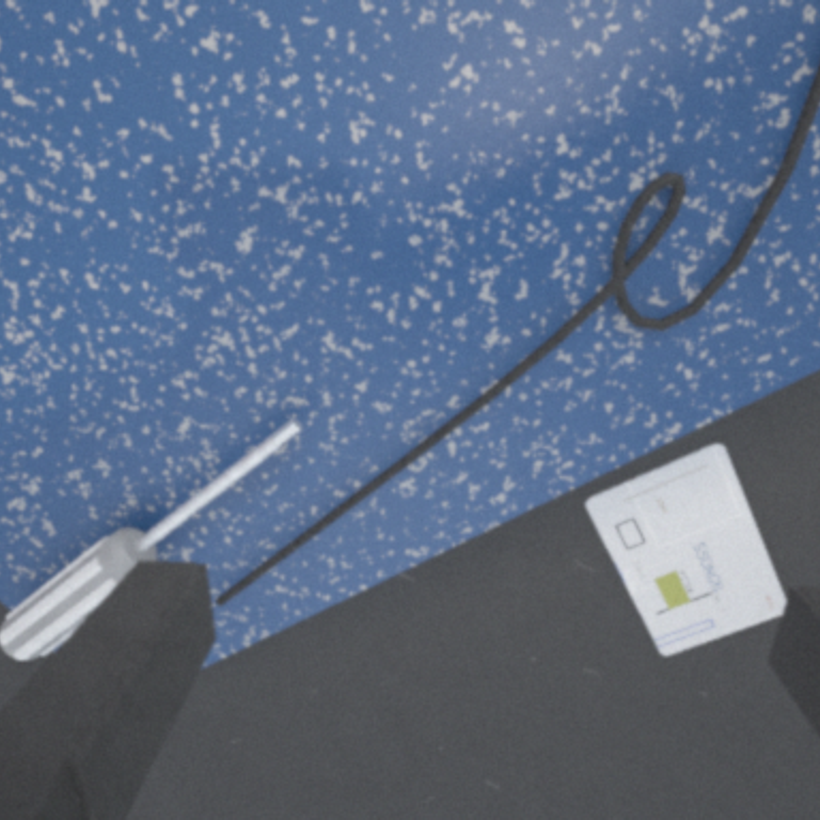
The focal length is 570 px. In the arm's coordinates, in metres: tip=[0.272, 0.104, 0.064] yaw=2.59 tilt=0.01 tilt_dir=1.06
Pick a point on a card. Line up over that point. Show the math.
Card: at (688, 549)
Spot straight below the gripper: (462, 374)
Offset right in the picture ≈ 0.093 m
Offset up in the picture ≈ -0.069 m
Picture right, in the arm's axes = (cos(yaw), sin(yaw)) = (cos(2.59), sin(2.59)) = (-0.852, 0.524)
Picture up, in the arm's axes = (-sin(yaw), cos(yaw)) = (-0.524, -0.852)
Move = offset right × picture right + offset up × picture up = 0.093 × (-0.852, 0.524) + (-0.069) × (-0.524, -0.852) = (-0.043, 0.108) m
Target = tip + move = (0.272, 0.104) + (-0.043, 0.108) = (0.229, 0.212) m
Distance to move = √((-0.043)² + 0.108²) = 0.116 m
Already lined up (within 0.02 m)? 0.116 ≥ 0.02, so no
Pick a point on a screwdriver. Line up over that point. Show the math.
Screwdriver: at (109, 564)
Spot straight below the gripper: (462, 374)
Offset right in the picture ≈ -0.128 m
Offset up in the picture ≈ -0.072 m
Picture right, in the arm's axes = (cos(yaw), sin(yaw)) = (cos(2.59), sin(2.59)) = (-0.852, 0.524)
Picture up, in the arm's axes = (-sin(yaw), cos(yaw)) = (-0.524, -0.852)
Move = offset right × picture right + offset up × picture up = -0.128 × (-0.852, 0.524) + (-0.072) × (-0.524, -0.852) = (0.147, -0.006) m
Target = tip + move = (0.272, 0.104) + (0.147, -0.006) = (0.419, 0.098) m
Distance to move = √(0.147² + (-0.006)²) = 0.147 m
Already lined up (within 0.02 m)? 0.147 ≥ 0.02, so no
